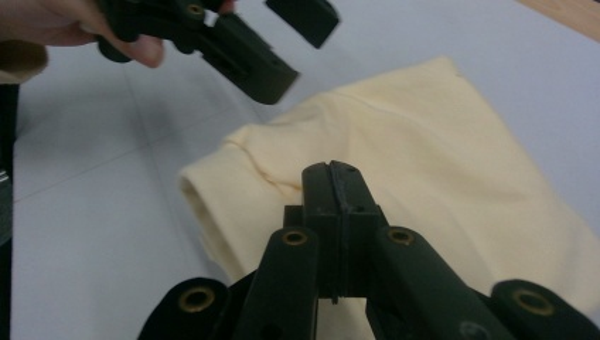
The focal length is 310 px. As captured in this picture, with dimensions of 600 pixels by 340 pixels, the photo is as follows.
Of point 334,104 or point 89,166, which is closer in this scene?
point 334,104

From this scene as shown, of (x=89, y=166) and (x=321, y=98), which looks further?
(x=89, y=166)

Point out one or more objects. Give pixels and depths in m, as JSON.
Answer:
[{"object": "cloth", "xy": [437, 163], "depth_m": 0.172}]

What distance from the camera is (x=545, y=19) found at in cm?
30.3

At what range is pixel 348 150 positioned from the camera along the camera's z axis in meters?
0.171

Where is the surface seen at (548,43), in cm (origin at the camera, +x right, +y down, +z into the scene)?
(23.2, -11.8, 28.5)

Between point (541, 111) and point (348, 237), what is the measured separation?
0.828ft

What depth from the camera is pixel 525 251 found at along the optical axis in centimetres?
15.8

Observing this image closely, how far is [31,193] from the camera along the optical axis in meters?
0.239

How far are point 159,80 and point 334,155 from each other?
222 millimetres

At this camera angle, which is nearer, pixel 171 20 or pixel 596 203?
pixel 171 20

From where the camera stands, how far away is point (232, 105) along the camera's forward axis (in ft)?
0.899

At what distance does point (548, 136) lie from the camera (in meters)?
0.229

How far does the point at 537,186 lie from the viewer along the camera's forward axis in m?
0.170

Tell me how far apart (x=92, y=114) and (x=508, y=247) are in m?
0.336

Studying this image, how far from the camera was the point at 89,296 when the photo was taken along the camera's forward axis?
7.57 inches

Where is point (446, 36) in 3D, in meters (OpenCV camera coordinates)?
(0.145, -0.132, 0.302)

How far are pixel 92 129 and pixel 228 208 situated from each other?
0.217 m
